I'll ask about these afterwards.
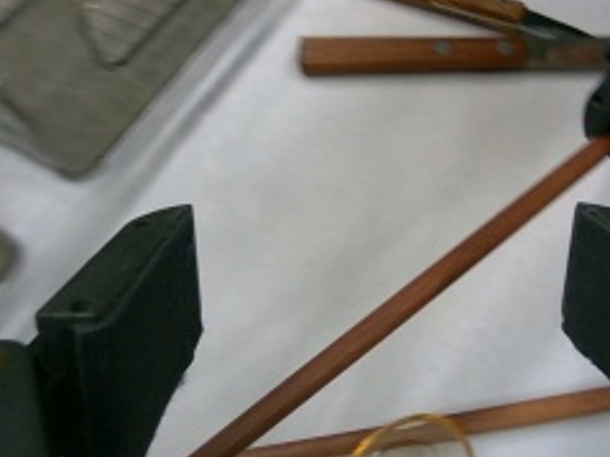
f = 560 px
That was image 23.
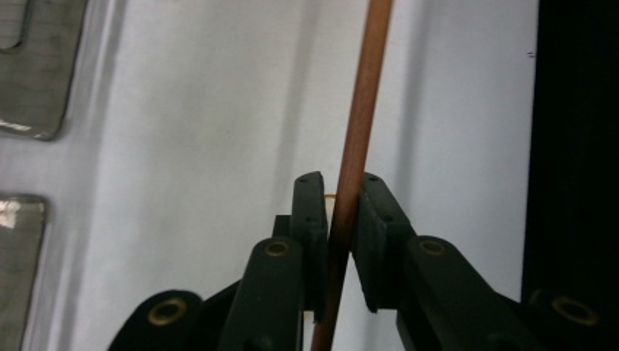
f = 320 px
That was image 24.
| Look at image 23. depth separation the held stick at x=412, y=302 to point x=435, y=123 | 103 millimeters |
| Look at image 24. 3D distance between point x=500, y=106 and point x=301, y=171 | 98 millimeters |
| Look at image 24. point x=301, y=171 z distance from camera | 156 millimeters |
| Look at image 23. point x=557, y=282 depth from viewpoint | 192 millimeters |
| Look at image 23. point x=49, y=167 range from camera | 227 millimeters |
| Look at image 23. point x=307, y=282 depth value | 199 millimeters |
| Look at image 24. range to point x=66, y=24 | 172 millimeters |
